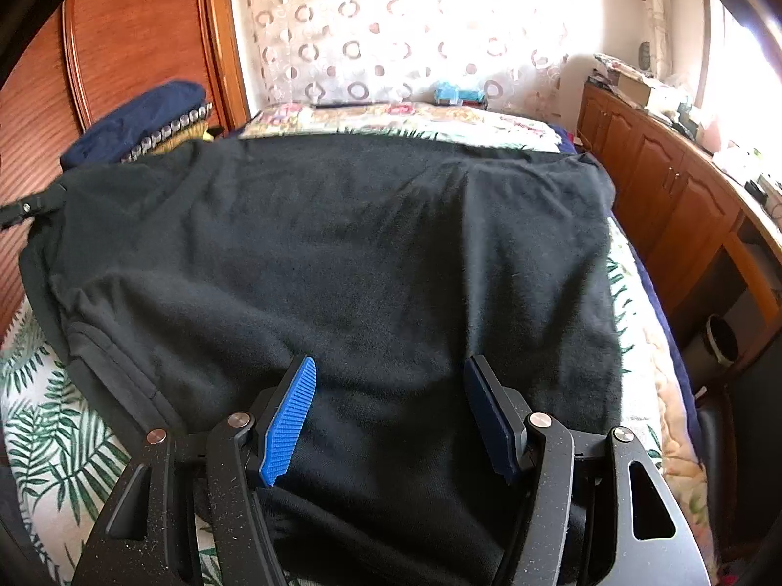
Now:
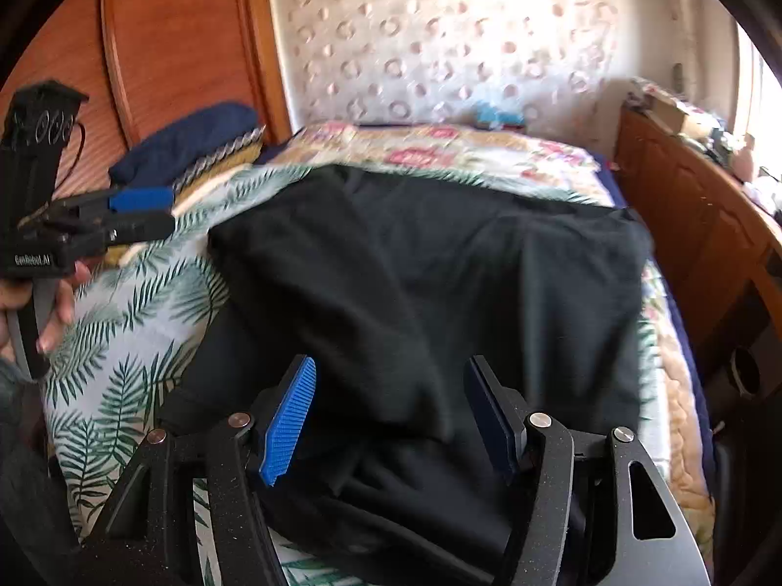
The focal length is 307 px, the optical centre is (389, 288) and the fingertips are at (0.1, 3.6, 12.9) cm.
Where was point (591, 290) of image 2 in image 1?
[546, 226]
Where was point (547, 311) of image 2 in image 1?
[495, 248]
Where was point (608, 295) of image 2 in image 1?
[566, 233]
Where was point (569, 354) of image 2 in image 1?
[523, 294]
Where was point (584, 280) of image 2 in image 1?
[537, 216]
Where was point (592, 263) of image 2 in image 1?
[547, 199]
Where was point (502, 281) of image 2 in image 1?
[440, 219]
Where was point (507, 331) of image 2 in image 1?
[448, 272]
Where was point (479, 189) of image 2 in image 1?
[423, 141]
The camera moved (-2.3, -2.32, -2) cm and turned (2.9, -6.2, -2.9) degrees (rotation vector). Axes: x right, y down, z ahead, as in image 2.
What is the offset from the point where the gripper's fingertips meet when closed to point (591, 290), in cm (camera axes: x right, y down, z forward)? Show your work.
In image 1: (546, 226)
Lens distortion: too large to triangulate
Estimated depth: about 16.3 cm
Right of the camera: about 12.7 cm
Down from the camera: about 0.1 cm
Offset = (right, down, depth) - fingertips = (12.7, 0.1, 16.3) - (0.1, 3.6, 12.9) = (12.6, -3.5, 3.4) cm
Would closing now pinch that exact spot? no
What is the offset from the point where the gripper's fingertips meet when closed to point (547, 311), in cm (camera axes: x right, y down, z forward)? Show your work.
In image 1: (495, 248)
Lens distortion: too large to triangulate
Estimated depth: about 15.7 cm
Right of the camera: about 9.0 cm
Down from the camera: about 1.3 cm
Offset = (right, down, depth) - fingertips = (9.0, 1.3, 15.7) - (0.1, 3.6, 12.9) = (8.9, -2.3, 2.8) cm
Would closing now pinch that exact spot? no
